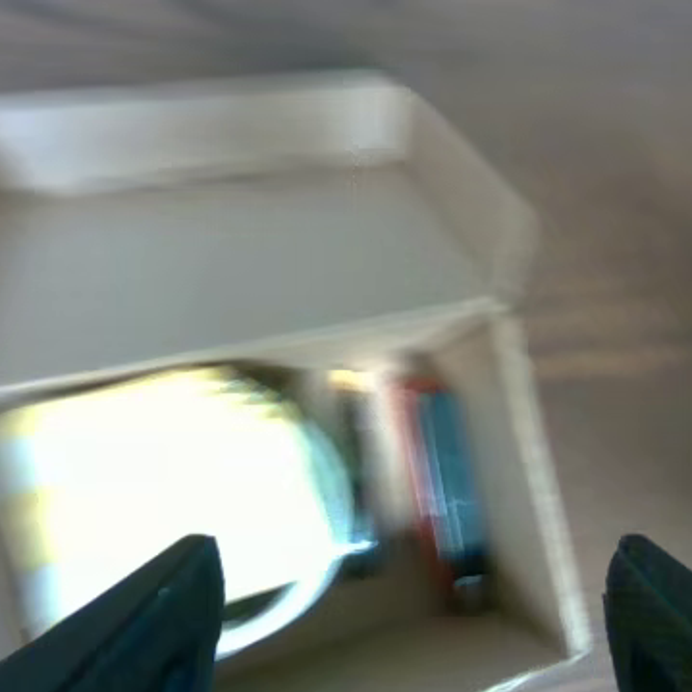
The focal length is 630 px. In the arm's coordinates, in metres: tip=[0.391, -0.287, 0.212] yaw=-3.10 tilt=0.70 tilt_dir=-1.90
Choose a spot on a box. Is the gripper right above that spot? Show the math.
Box: pixel (257, 218)
Going straight down, the gripper lands at: (296, 509)
Offset right in the picture ≈ -0.017 m
Offset up in the picture ≈ 0.120 m
Picture right, in the arm's axes = (cos(yaw), sin(yaw)) = (cos(-3.10), sin(-3.10)) = (-0.999, -0.042)
Picture up, in the arm's axes = (-sin(yaw), cos(yaw)) = (0.042, -0.999)
Move = offset right × picture right + offset up × picture up = -0.017 × (-0.999, -0.042) + 0.120 × (0.042, -0.999) = (0.022, -0.119) m
New position = tip + move = (0.391, -0.287) + (0.022, -0.119) = (0.413, -0.406) m
Length of the move = √(0.022² + (-0.119)²) = 0.121 m
Lined up (within 0.02 m)? 0.121 ≥ 0.02, so no
